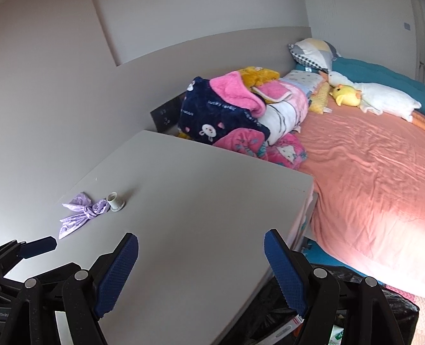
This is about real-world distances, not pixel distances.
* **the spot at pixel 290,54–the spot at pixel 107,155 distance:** 63.0 inches.
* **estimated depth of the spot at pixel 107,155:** 19.6 inches.
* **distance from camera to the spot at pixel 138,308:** 7.6 inches.
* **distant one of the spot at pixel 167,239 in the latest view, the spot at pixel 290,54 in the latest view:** The spot at pixel 290,54 in the latest view.
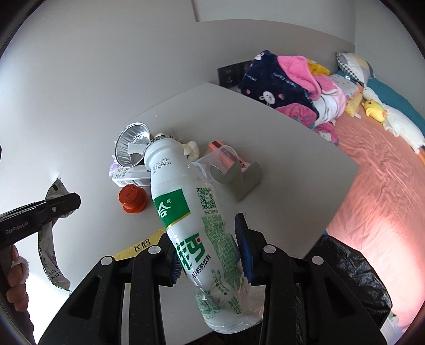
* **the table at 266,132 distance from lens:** 11.4 inches.
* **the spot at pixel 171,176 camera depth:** 3.8 inches.
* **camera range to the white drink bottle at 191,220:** 3.3 inches.
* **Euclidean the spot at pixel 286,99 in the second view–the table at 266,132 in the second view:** 8.8 inches.
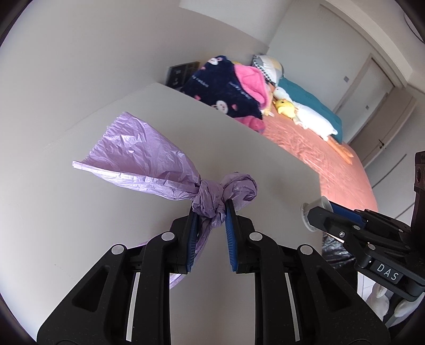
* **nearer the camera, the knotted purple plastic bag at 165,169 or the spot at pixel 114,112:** The knotted purple plastic bag at 165,169.
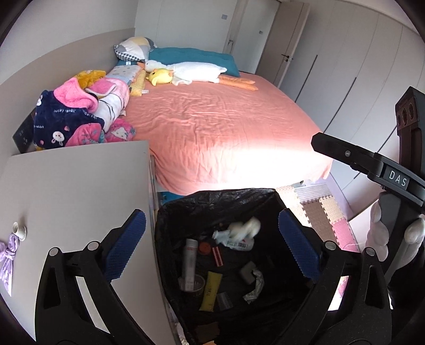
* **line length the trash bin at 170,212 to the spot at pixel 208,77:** 53.9 inches.
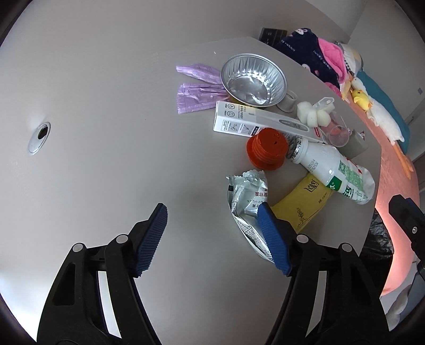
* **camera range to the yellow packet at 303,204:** 5.4 inches.
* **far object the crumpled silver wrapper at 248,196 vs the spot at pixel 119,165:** The spot at pixel 119,165.
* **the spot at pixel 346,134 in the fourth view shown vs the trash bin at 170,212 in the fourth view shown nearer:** The trash bin at 170,212 in the fourth view shown.
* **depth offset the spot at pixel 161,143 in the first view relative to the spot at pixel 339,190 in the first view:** -5.1 inches.
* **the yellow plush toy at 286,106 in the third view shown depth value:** 48.5 inches.
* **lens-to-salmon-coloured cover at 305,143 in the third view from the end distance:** 43.4 inches.
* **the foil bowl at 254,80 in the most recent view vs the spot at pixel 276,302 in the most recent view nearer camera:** The spot at pixel 276,302 in the most recent view.
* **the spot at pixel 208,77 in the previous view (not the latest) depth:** 52.8 inches.
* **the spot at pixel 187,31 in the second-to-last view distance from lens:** 74.7 inches.
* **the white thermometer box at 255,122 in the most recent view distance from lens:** 6.6 inches.
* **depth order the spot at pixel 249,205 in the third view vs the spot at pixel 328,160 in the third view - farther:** The spot at pixel 328,160 in the third view.
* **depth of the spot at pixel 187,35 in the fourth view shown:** 77.0 inches.
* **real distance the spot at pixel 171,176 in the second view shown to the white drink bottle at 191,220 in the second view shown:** 1.1 inches.
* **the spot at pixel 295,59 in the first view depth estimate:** 54.6 inches.
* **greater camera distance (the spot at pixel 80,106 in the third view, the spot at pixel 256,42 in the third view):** The spot at pixel 256,42 in the third view.
